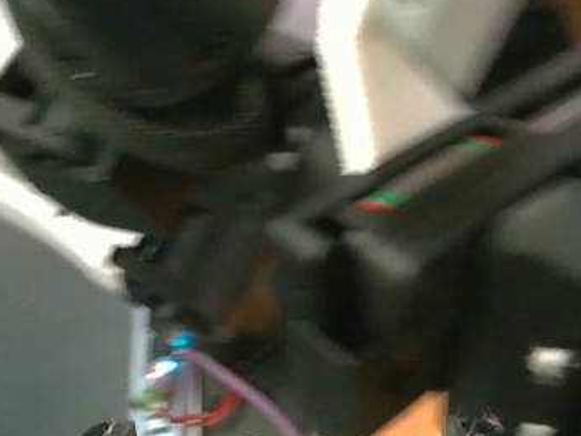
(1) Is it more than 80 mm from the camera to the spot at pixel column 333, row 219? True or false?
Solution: true
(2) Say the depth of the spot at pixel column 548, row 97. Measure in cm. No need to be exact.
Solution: It's roughly 14 cm from the lens.
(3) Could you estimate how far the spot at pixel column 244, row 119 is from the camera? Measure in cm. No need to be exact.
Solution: Looks like 16 cm.
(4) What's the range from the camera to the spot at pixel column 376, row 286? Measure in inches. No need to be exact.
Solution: 4 in or so.
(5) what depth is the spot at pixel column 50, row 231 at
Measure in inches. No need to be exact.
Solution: The spot at pixel column 50, row 231 sits about 14 in away.
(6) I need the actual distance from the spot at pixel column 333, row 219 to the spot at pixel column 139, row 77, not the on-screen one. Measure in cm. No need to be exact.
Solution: Straight line: 7 cm.
